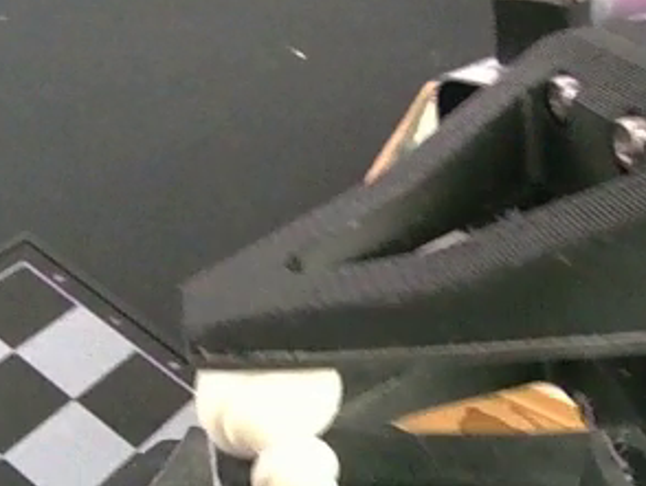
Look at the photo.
What is the distance between the camera and pixel (524, 264)?
A) 0.79 m
B) 0.10 m
C) 0.19 m
D) 0.39 m
B

Estimate the extra distance from the camera to pixel (20, 51) compared with pixel (381, 328).
A) 0.10 m
B) 0.39 m
C) 0.16 m
D) 0.25 m
B

Straight-line distance, pixel (381, 328) to pixel (524, 264), in meters?
0.02 m

Tell me the distance from the camera to pixel (361, 232).
A) 0.19 m
B) 0.12 m
B

distance from camera to pixel (546, 104)?
A) 0.23 m
B) 0.07 m
C) 0.04 m
D) 0.13 m
D

distance from camera to pixel (464, 119)?
A) 0.43 m
B) 0.24 m
C) 0.13 m
C

Give me the depth of pixel (592, 42).
A) 0.21 m
B) 0.34 m
C) 0.13 m
C

